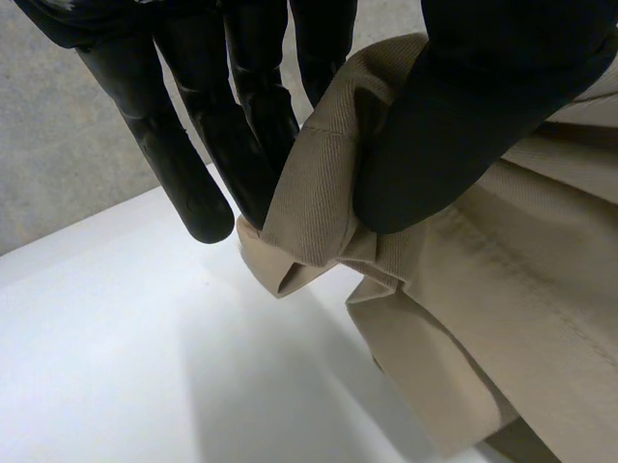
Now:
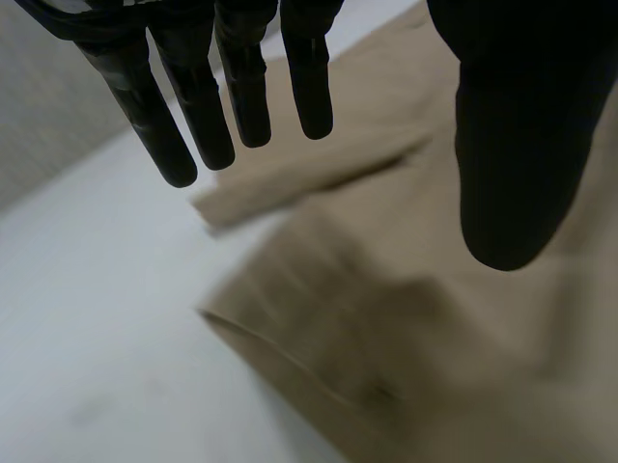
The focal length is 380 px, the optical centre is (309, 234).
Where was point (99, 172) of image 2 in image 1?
[163, 198]
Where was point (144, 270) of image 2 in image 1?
[209, 323]
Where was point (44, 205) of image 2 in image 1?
[96, 223]
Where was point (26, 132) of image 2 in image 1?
[98, 145]
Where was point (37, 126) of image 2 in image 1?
[110, 141]
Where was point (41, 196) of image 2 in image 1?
[94, 212]
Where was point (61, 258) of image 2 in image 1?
[108, 286]
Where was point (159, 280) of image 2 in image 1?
[229, 340]
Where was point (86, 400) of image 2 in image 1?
out of view
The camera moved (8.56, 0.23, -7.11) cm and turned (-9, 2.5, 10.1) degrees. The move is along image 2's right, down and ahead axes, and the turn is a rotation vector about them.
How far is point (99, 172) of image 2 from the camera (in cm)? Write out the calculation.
In image 1: (163, 198)
Lens distortion: small
Corrected for the turn = (163, 198) rotated by (9, -2.5, -10.1) degrees = (131, 165)
Parallax in x = 131 - 99 = 32 px
Pixels from centre = 131 - 309 = -178 px
Depth = (focal length × move right - pixels from centre × move ahead) / parallax = (380 × 8.56 - (-178) × (-7.11)) / 32 = (3252.8 - 1265.58) / 32 = 1987.22 / 32 = 62.1 cm
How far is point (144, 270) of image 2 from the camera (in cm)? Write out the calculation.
In image 1: (209, 323)
Lens distortion: small
Corrected for the turn = (209, 323) rotated by (9, -2.5, -10.1) degrees = (206, 280)
Parallax in x = 206 - 144 = 62 px
Pixels from centre = 206 - 309 = -103 px
Depth = (focal length × move right - pixels from centre × move ahead) / parallax = (380 × 8.56 - (-103) × (-7.11)) / 62 = (3252.8 - 732.33) / 62 = 2520.47 / 62 = 40.7 cm
